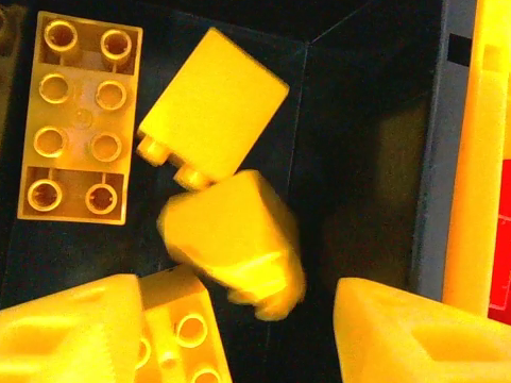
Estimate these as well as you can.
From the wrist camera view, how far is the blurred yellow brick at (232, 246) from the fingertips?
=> 3.3 cm.
